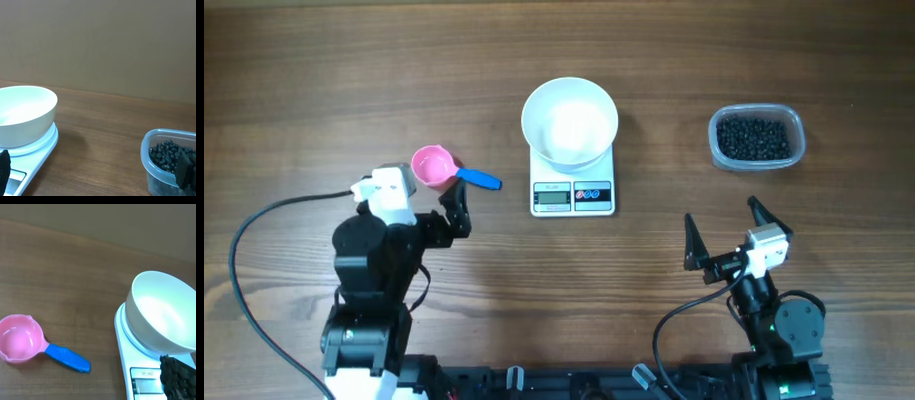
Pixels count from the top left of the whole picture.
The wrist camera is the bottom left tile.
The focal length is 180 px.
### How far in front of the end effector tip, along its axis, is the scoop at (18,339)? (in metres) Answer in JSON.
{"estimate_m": 0.161}

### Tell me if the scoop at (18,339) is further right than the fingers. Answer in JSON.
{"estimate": false}

